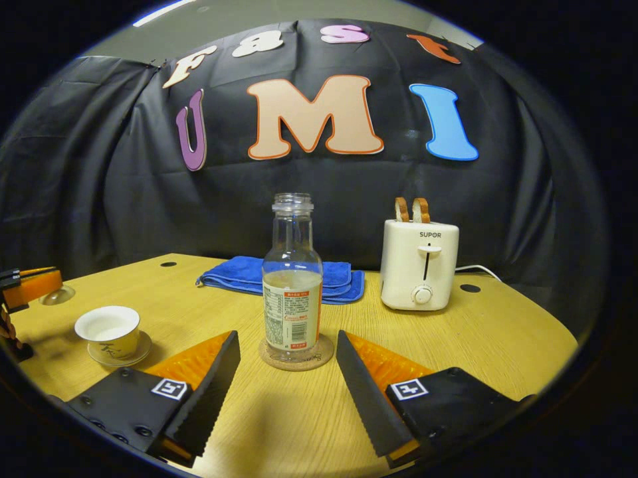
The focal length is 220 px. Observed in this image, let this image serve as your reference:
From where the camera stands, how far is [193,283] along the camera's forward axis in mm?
438

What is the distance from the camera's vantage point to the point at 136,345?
0.452 feet

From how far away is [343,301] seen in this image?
38.2 cm

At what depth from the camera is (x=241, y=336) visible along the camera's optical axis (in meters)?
0.251

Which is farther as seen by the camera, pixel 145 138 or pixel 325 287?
pixel 145 138

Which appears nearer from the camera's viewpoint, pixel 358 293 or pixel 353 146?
pixel 358 293

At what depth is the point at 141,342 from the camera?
6.01 inches

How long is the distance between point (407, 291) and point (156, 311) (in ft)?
1.455

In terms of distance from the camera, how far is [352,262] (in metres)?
0.599

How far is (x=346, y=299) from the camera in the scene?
382mm

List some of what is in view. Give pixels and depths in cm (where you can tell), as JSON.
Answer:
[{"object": "folded blue towel", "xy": [240, 273], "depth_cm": 47.4}, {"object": "white toaster", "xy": [419, 264], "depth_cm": 31.3}, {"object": "water bottle", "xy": [292, 292]}, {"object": "round coaster", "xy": [292, 358], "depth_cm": 19.8}, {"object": "wooden table", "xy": [499, 338]}, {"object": "teacup lid", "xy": [57, 295]}]

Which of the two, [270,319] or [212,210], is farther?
[212,210]

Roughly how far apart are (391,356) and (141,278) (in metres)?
0.635

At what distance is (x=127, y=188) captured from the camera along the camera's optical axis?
59.5 cm

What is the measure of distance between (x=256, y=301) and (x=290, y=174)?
15.67 inches

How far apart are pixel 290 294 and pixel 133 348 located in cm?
19.7

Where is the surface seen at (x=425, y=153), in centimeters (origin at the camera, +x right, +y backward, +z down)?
(29.8, -48.4, -26.6)

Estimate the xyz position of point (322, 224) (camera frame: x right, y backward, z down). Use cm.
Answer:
(1.1, -58.7, -4.7)
